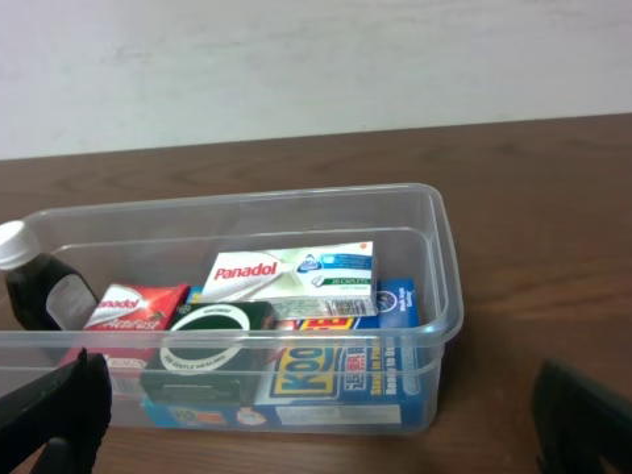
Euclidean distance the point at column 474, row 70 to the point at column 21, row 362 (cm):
54.2
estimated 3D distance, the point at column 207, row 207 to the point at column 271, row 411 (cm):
15.2
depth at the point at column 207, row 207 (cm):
31.8
